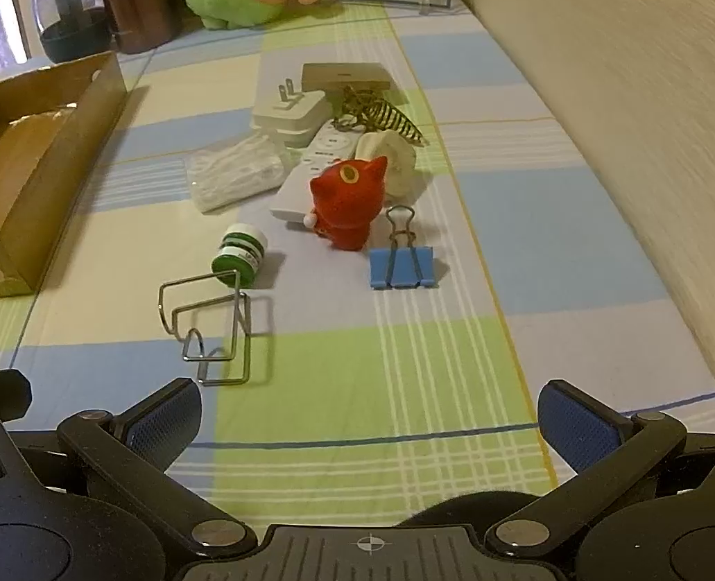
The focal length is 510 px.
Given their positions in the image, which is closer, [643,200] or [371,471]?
[371,471]

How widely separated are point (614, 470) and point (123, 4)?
798 mm

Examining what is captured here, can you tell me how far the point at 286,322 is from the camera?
0.322m

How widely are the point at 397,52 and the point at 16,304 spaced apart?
0.483 meters

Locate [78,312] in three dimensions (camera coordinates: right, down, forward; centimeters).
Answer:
(-20.6, 1.9, 34.4)

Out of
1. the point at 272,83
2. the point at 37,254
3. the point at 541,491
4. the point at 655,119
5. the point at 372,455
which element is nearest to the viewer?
the point at 541,491

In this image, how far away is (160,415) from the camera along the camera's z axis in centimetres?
10.3

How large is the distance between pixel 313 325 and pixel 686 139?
261 mm

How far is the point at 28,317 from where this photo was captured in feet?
1.130

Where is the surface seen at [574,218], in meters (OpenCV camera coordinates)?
(0.160, -0.052, 0.357)

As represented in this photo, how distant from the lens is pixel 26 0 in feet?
3.780

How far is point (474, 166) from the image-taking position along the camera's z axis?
40.8cm

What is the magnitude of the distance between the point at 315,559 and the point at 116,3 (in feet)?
2.616

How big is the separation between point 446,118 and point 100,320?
34.4cm

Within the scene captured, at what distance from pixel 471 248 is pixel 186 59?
0.497 metres

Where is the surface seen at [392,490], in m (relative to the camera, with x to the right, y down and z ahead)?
(0.017, 0.100, 0.245)

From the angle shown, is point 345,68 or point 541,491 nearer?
point 541,491

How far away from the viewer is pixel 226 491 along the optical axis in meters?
0.251

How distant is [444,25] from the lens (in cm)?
60.5

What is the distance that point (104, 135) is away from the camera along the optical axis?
505 millimetres

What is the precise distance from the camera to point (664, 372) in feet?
0.877

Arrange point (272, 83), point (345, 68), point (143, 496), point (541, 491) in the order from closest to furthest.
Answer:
1. point (143, 496)
2. point (541, 491)
3. point (345, 68)
4. point (272, 83)

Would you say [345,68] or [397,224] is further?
[345,68]
